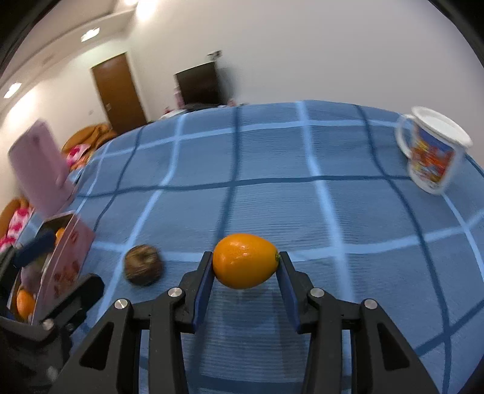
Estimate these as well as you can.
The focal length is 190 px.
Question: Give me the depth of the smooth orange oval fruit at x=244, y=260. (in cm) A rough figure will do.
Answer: 10

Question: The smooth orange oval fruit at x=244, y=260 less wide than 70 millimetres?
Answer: yes

